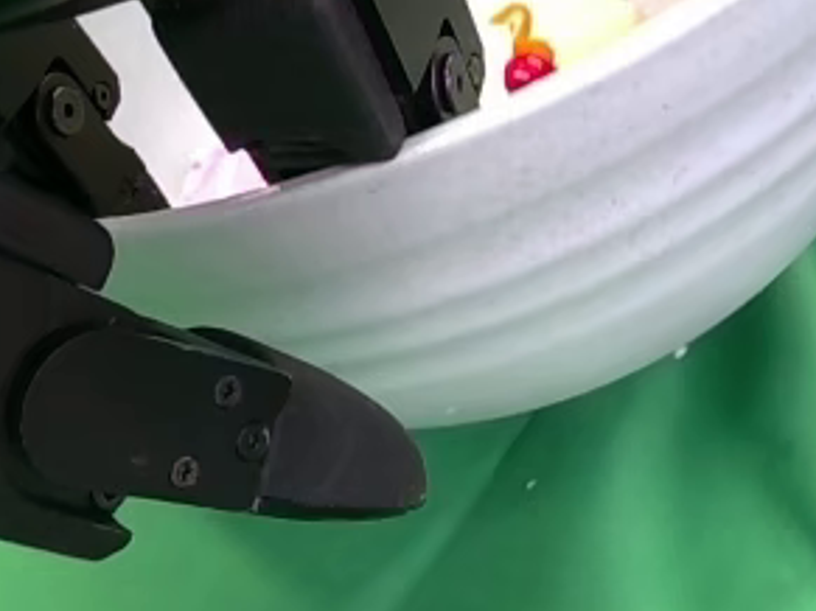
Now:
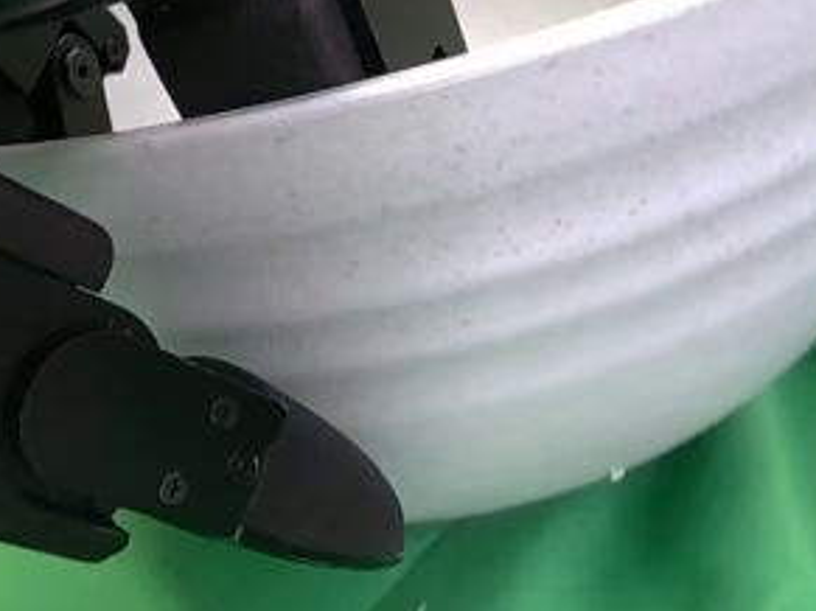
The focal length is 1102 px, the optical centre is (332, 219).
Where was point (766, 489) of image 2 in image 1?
out of view
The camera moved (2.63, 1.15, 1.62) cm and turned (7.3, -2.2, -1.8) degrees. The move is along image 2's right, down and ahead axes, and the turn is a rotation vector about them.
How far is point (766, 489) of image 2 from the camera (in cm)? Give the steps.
Same point in image 1: out of view, so can't triangulate
Estimated depth ~ 16.9 cm
